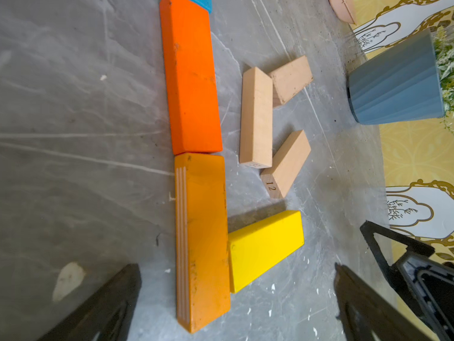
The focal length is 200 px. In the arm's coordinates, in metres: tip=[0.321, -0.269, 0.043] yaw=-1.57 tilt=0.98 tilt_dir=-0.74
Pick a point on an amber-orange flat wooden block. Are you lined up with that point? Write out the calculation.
Amber-orange flat wooden block: pixel (202, 237)
Spot straight below the gripper: (204, 266)
Gap right in the picture ≈ -0.001 m
Gap up in the picture ≈ 0.014 m
Picture right, in the arm's axes = (cos(yaw), sin(yaw)) = (cos(-1.57), sin(-1.57)) = (0.001, -1.000)
Picture up, in the arm's axes = (-sin(yaw), cos(yaw)) = (1.000, 0.001)
Move = gap right * picture right + gap up * picture up = -0.001 * (0.001, -1.000) + 0.014 * (1.000, 0.001) = (0.014, 0.001) m
Target = tip + move = (0.321, -0.269) + (0.014, 0.001) = (0.335, -0.268) m
Distance to move = sqrt(0.014^2 + 0.001^2) = 0.014 m
Lined up (within 0.02 m)? 0.014 < 0.02, so yes
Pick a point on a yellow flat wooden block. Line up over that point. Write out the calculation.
Yellow flat wooden block: pixel (264, 249)
Spot straight below the gripper: (204, 266)
Gap right in the picture ≈ 0.052 m
Gap up in the picture ≈ 0.001 m
Picture right, in the arm's axes = (cos(yaw), sin(yaw)) = (cos(-1.57), sin(-1.57)) = (0.001, -1.000)
Picture up, in the arm's axes = (-sin(yaw), cos(yaw)) = (1.000, 0.001)
Move = gap right * picture right + gap up * picture up = 0.052 * (0.001, -1.000) + 0.001 * (1.000, 0.001) = (0.001, -0.052) m
Target = tip + move = (0.321, -0.269) + (0.001, -0.052) = (0.322, -0.321) m
Distance to move = sqrt(0.001^2 + (-0.052)^2) = 0.052 m
Lined up already (within 0.02 m)? 0.052 >= 0.02, so no
